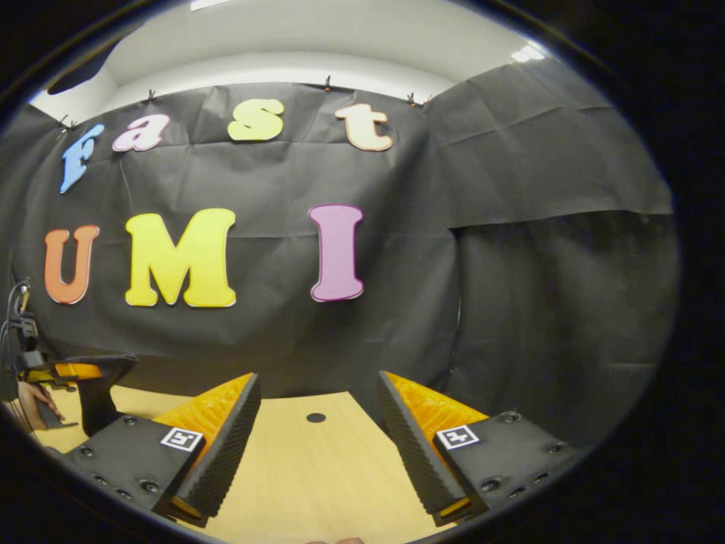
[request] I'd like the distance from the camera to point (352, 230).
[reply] 68.9 cm.
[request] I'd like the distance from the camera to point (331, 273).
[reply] 66.1 cm.
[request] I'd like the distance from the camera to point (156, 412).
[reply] 37.8 cm.
